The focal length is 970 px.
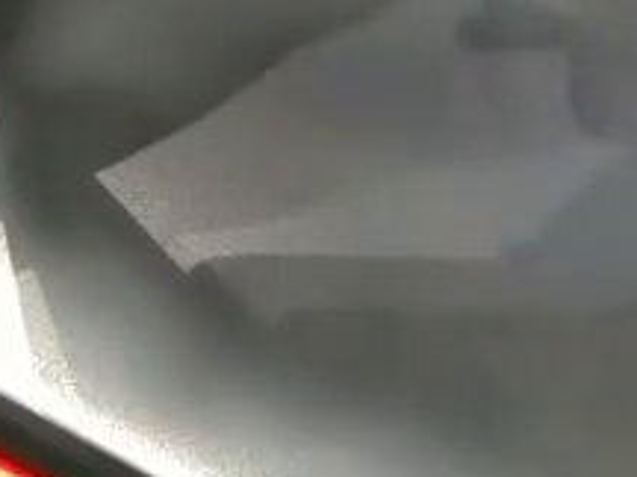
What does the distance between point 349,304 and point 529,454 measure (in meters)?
0.033

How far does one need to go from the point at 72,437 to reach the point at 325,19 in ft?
0.234

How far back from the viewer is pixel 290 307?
0.137m

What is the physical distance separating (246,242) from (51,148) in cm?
3.1

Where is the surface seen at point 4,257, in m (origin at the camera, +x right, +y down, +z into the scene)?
(-0.046, 0.003, 0.138)

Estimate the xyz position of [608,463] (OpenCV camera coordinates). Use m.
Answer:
(0.040, 0.032, 0.139)

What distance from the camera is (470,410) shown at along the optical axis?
13.8cm

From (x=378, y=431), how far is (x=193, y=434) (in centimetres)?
2.7

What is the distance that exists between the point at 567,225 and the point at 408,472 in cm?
4.1

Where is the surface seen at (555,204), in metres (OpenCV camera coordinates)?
(0.033, -0.005, 0.138)

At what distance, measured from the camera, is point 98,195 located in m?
0.136

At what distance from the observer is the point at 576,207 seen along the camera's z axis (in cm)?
13.8

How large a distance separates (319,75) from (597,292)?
4.9cm

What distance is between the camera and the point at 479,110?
0.450 feet

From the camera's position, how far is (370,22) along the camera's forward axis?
5.35 inches

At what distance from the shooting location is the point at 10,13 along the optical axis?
0.134 metres

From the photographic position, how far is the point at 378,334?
0.137 meters

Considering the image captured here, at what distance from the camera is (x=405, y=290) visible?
137mm
